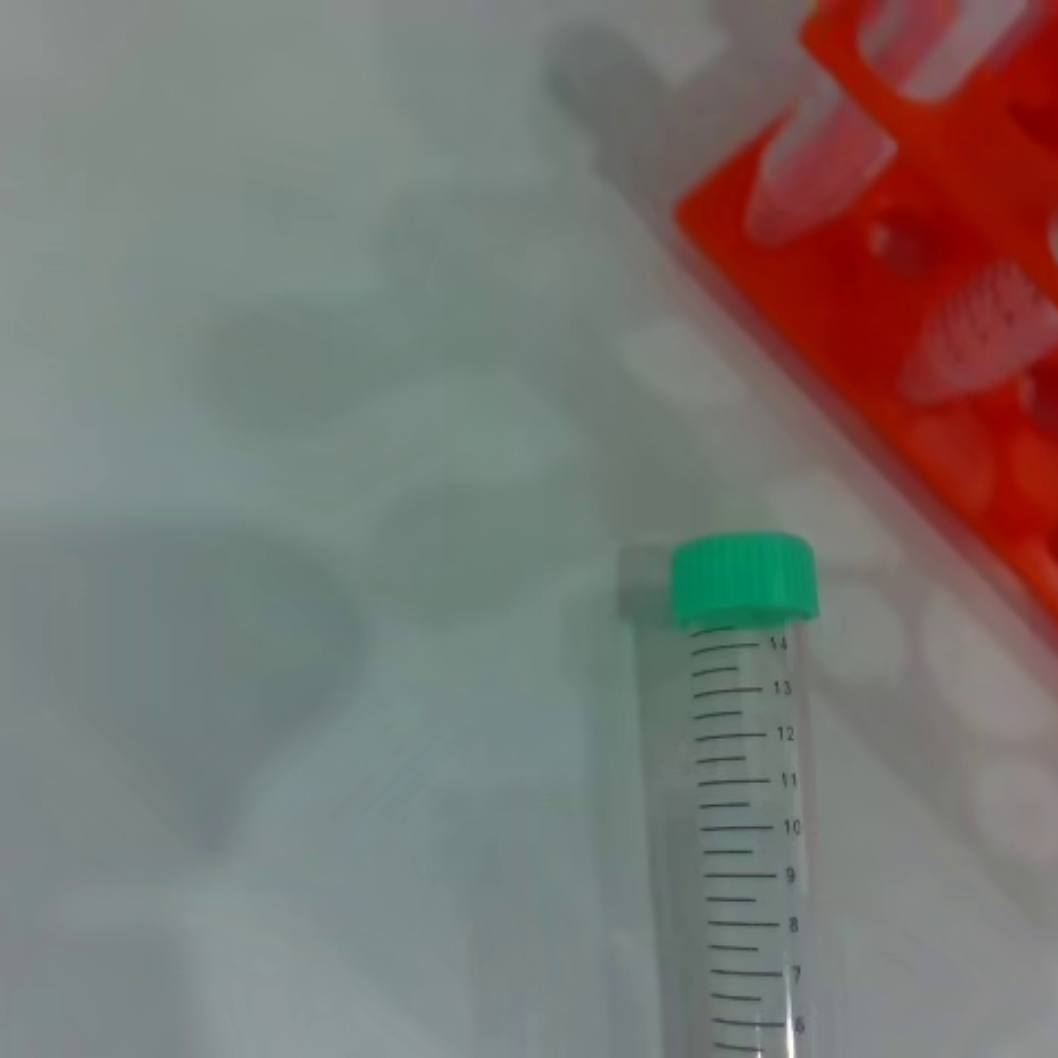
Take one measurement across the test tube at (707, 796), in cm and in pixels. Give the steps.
Actual size ≈ 2.3 cm
Endpoints: (650, 797), (810, 795)
Apparent size = √((810 - 650)² + (797 - 795)²) = 160 px
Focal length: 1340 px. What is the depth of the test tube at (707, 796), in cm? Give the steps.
Depth = focal length × actual size / apparent size = 1340 × 2.3 / 160 = 19.3 cm
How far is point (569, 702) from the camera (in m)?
0.196
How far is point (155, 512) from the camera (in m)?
0.189
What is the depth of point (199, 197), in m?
0.204
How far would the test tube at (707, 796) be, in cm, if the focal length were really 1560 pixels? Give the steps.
Depth = focal length × actual size / apparent size = 1560 × 2.3 / 160 = 22.4 cm
